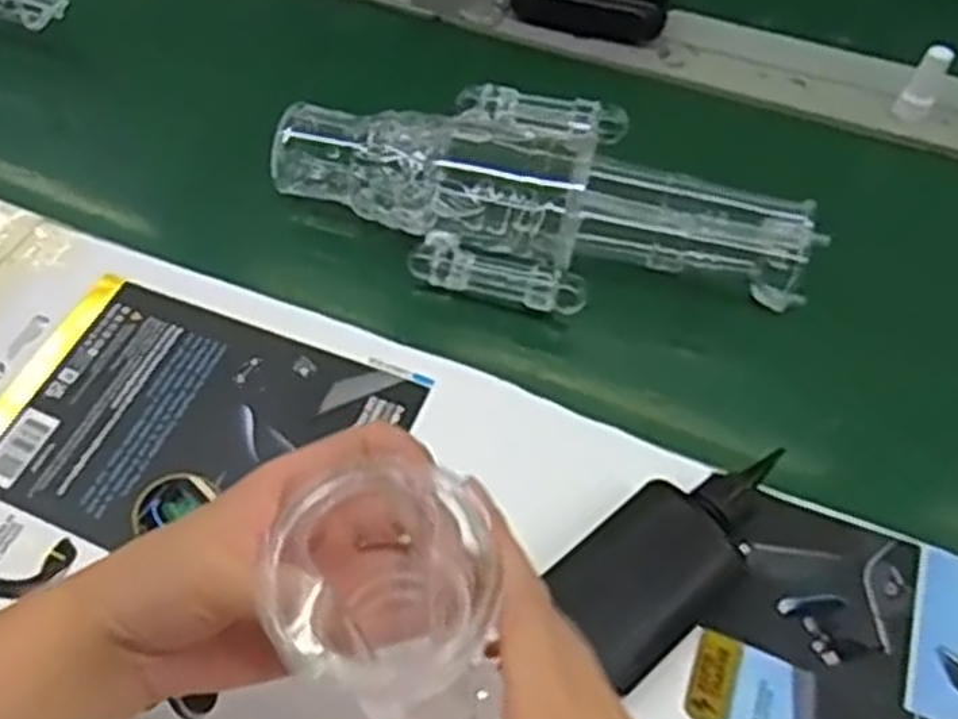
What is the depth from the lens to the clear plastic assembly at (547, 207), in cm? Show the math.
Edge pixels: (271, 150), (827, 243)
Physical span across the view ~ 31.7 cm
Apparent span = sqrt((827 - 271)**2 + (243 - 150)**2) = 564 px
Focal length ~ 990 px
Depth = focal length * physical span / apparent span = 990 * 31.7 / 564 = 55.6 cm
